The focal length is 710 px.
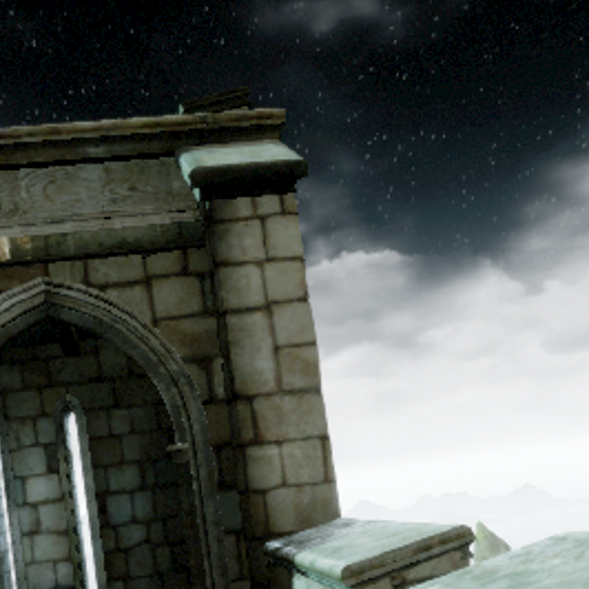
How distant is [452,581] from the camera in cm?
232

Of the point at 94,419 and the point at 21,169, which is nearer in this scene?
the point at 21,169

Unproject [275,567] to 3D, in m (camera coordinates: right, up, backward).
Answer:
(-0.13, -1.91, -4.71)

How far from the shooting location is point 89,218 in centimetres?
597

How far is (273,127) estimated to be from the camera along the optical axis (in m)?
6.53

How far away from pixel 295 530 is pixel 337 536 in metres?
0.97

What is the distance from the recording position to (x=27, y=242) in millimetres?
5665

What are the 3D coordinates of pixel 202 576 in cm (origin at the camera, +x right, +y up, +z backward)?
(-73, -224, -528)

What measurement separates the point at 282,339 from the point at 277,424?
0.66m

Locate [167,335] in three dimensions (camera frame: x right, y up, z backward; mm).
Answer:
(-1053, -354, -5768)

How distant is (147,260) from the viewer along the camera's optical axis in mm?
5920

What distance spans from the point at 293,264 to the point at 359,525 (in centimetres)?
219

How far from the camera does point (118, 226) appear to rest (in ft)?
19.4

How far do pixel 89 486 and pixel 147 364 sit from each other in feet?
11.1

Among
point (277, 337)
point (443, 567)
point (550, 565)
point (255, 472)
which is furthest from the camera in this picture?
point (277, 337)

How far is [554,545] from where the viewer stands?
7.91 ft

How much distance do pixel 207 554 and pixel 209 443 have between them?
880 millimetres

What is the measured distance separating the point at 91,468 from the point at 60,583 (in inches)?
57.7

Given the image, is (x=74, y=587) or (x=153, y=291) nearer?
(x=153, y=291)

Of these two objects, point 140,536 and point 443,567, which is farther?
point 140,536

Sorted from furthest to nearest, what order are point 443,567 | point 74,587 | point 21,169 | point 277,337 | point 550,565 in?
point 74,587 → point 21,169 → point 277,337 → point 443,567 → point 550,565

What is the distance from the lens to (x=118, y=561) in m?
8.09

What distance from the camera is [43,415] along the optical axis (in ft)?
27.7
